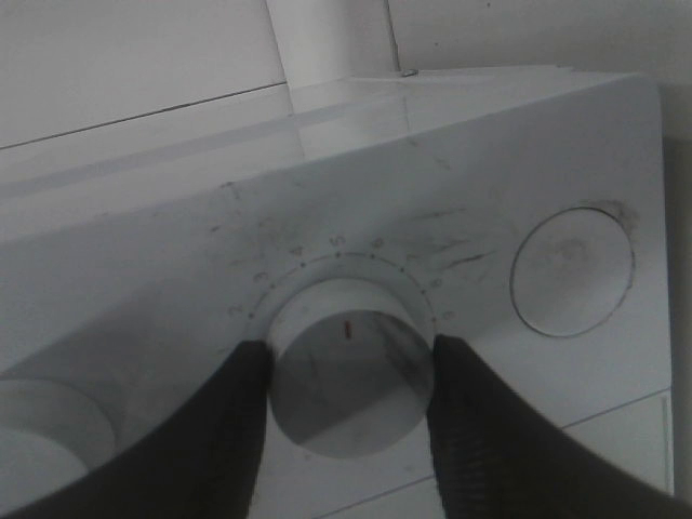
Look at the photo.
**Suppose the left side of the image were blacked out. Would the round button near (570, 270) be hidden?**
no

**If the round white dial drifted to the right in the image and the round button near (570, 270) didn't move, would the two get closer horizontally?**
yes

